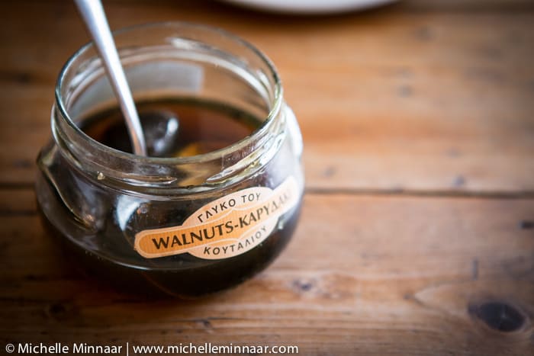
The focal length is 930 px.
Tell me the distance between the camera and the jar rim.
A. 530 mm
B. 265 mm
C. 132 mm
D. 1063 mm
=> B.
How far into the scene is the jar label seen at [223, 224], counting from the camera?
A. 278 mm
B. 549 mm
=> A.
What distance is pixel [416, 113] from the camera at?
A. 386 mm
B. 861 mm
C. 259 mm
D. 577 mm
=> A.
